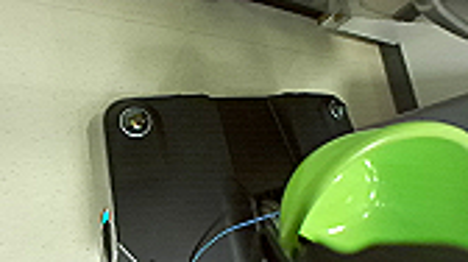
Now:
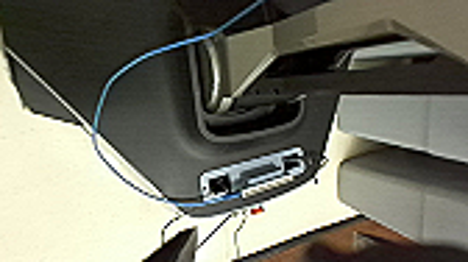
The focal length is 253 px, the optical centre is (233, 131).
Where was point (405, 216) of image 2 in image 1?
out of view
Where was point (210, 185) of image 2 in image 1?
out of view
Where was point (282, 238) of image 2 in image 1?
out of view
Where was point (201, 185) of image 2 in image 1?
out of view
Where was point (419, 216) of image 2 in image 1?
out of view
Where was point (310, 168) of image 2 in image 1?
out of view
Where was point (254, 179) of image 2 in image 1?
out of view
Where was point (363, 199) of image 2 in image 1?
out of view
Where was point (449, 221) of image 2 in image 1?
out of view
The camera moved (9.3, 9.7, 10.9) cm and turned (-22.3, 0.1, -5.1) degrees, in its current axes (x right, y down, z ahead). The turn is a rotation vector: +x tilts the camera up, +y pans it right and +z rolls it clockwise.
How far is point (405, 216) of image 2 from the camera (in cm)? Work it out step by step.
In image 1: out of view, so can't triangulate
Estimated depth ≈ 93.7 cm
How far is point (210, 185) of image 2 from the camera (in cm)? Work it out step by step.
In image 1: out of view, so can't triangulate
Estimated depth ≈ 43.5 cm
